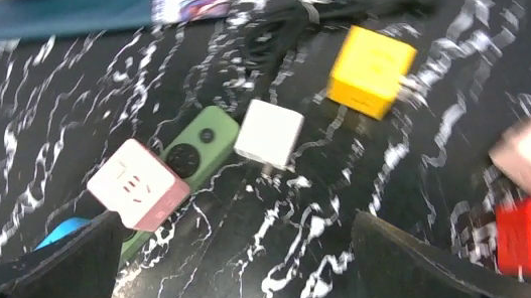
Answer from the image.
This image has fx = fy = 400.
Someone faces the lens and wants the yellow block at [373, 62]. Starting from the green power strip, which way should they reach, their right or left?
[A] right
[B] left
[B]
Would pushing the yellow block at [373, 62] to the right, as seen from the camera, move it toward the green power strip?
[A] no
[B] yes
[A]
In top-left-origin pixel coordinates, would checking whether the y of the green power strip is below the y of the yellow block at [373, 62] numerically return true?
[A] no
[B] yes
[A]
